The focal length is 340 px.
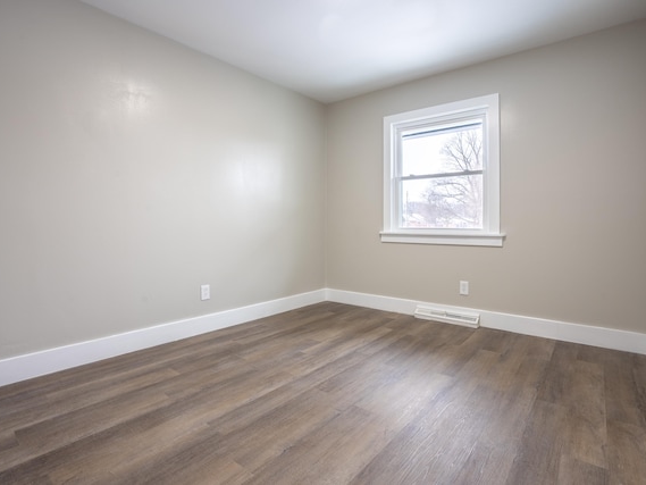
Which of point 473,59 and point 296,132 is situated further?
point 296,132

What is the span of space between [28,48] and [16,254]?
4.11 ft

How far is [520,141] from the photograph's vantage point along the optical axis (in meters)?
2.89

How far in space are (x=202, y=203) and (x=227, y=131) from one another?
734 millimetres

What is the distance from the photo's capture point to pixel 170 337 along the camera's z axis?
2.77 metres

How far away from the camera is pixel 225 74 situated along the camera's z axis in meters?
3.12

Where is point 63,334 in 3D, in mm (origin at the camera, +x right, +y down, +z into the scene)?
(-1701, 602, 2243)

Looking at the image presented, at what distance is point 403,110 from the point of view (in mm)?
3565

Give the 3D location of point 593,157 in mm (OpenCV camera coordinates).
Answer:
(2078, -655, 2572)

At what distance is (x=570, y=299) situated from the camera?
2691 mm

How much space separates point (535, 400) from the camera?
1797 mm

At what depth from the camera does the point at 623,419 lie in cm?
160

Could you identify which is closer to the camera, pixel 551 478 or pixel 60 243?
pixel 551 478

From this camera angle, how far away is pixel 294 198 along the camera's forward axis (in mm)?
3869

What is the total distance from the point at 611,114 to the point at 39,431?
13.2 ft

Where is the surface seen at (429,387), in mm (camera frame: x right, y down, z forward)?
(623, 847, 1965)

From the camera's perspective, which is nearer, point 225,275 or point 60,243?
point 60,243

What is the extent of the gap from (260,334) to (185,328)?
0.62 metres

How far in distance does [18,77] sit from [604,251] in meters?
4.13

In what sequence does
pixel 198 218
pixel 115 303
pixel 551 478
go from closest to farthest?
1. pixel 551 478
2. pixel 115 303
3. pixel 198 218

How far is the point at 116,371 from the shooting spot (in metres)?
2.20

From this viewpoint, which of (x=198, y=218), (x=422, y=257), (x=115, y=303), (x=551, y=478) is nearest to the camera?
(x=551, y=478)

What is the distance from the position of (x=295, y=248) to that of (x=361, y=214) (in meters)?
0.86
